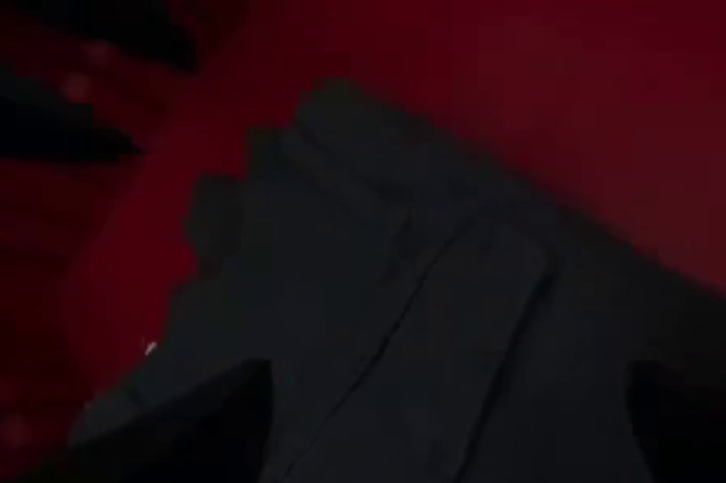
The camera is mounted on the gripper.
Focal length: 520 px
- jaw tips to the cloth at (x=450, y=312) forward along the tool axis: 2.8 in
